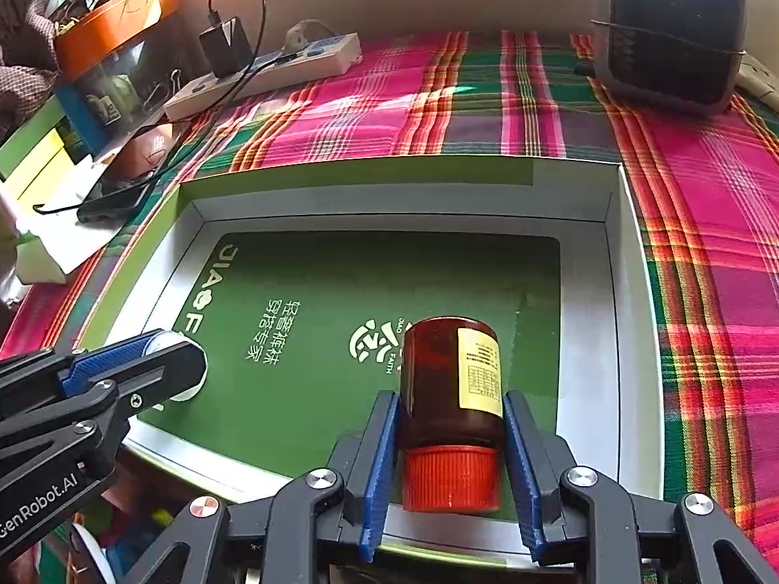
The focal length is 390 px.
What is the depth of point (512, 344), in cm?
14.7
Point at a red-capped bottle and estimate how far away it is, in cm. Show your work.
Location: (450, 434)
Edges: (405, 413), (501, 415)
Apparent size = √((501 - 405)² + (415 - 413)²) = 96 px
Actual size ≈ 2.6 cm
Distance from the camera = focal length · actual size / apparent size = 390 · 2.6 / 96 = 10.6 cm
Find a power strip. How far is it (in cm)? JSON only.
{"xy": [326, 58], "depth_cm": 32.3}
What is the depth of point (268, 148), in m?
0.256
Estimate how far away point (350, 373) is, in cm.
14.8
